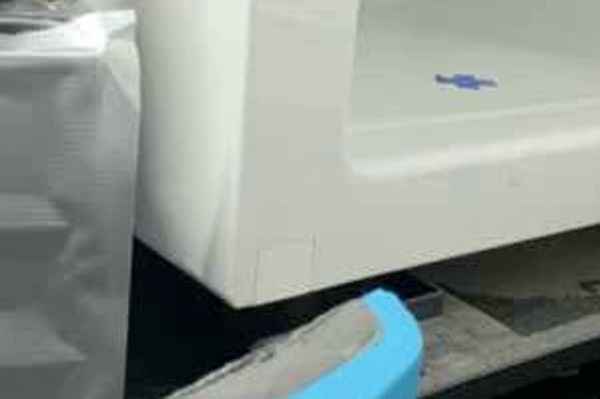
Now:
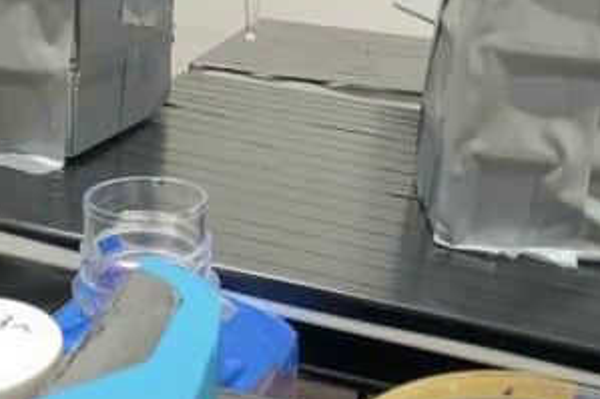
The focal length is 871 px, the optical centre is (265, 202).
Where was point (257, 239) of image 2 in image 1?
out of view
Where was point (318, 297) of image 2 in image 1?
out of view
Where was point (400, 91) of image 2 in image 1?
out of view
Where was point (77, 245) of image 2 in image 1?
out of view
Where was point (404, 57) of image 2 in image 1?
out of view
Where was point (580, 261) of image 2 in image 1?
out of view
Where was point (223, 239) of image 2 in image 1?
out of view
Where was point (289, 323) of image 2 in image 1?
out of view
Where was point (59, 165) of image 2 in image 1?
out of view
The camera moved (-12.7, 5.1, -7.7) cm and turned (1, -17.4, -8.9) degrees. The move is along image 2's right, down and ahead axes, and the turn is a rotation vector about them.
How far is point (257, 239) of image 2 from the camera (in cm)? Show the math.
Match in image 1: out of view, so can't triangulate
Depth by eye ≈ 30.9 cm
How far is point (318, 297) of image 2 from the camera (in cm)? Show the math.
Match in image 1: out of view, so can't triangulate
Depth by eye ≈ 27.7 cm
